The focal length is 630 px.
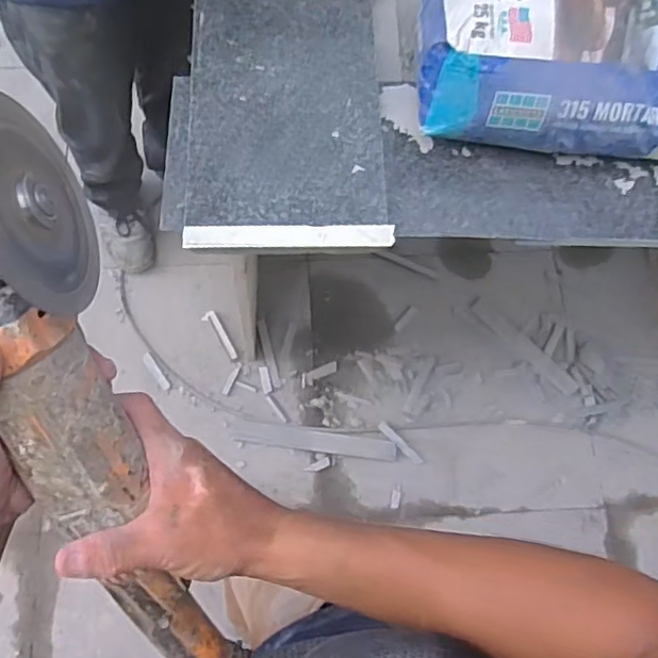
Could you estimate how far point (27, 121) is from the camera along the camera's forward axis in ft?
0.957

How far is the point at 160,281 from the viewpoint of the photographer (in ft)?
4.658

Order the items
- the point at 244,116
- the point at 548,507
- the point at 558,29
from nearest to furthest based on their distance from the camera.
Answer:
the point at 558,29, the point at 244,116, the point at 548,507

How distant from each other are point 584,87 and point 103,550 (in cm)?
59.5

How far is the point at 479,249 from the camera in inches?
60.58

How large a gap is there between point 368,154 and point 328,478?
2.751 feet

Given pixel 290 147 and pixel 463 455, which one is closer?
pixel 290 147

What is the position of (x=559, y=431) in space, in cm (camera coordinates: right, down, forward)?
(49.1, 21.9, 141.5)

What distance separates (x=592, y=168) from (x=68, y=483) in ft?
2.143

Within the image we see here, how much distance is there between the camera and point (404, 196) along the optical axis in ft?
2.309

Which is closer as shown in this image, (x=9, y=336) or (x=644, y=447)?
(x=9, y=336)

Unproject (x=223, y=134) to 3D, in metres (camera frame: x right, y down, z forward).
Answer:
(-0.118, -0.216, 0.686)

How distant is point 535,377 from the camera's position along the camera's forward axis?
1429mm

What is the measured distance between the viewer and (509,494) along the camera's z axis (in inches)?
54.00

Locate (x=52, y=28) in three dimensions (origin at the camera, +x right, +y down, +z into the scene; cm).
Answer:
(-35.8, -39.0, 77.7)

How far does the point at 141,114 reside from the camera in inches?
48.99

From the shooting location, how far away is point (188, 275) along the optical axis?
56.10 inches

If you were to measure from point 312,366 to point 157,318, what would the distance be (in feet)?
1.210

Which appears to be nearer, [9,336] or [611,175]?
[9,336]

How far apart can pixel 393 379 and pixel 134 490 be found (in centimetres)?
109.7

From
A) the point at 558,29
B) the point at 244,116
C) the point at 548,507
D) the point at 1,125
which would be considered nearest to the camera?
the point at 1,125

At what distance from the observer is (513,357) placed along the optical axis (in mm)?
1450

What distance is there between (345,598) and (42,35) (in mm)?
793
